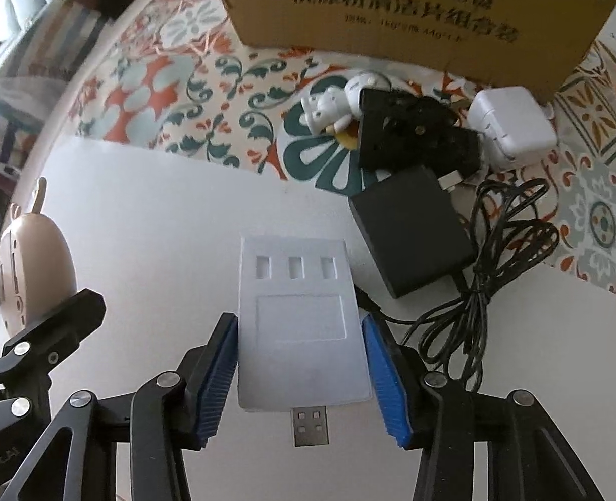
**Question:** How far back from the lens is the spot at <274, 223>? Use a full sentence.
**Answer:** The spot at <274, 223> has a depth from the camera of 6.6 inches.

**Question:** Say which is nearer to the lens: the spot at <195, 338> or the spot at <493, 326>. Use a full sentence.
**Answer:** In this photo, of the spot at <195, 338> and the spot at <493, 326>, the one closer to the camera is the spot at <493, 326>.

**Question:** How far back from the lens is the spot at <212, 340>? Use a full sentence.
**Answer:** Measured from the camera, the spot at <212, 340> is 3.7 inches away.

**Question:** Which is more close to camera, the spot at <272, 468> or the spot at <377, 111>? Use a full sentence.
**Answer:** Of the spot at <272, 468> and the spot at <377, 111>, the one in front from the camera's view is the spot at <377, 111>.

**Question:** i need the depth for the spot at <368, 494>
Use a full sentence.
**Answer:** Relative to the camera, the spot at <368, 494> sits at a depth of 5.1 inches.

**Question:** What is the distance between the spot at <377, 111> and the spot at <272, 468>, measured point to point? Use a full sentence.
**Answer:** Between the spot at <377, 111> and the spot at <272, 468>, the distance is 7.3 inches.

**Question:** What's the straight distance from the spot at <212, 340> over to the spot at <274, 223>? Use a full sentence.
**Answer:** The 3D distance between the spot at <212, 340> and the spot at <274, 223> comes to 3.4 inches.

